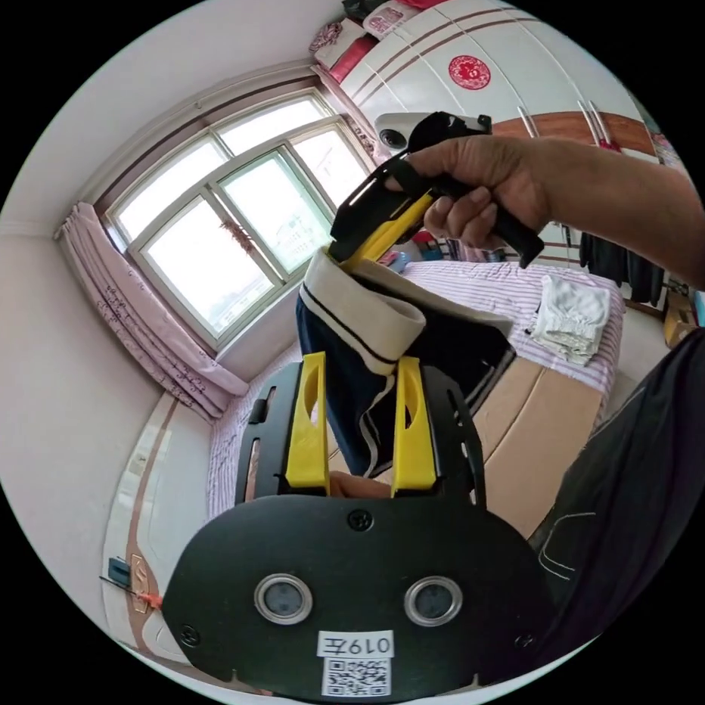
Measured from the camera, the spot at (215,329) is 8.9 ft away.
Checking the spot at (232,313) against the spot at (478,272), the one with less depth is the spot at (478,272).
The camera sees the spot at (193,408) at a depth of 7.5 ft.
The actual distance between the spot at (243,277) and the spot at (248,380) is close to 4.7 ft.
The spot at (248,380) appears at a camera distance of 9.3 ft.
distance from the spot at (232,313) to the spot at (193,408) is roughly 4.7 ft
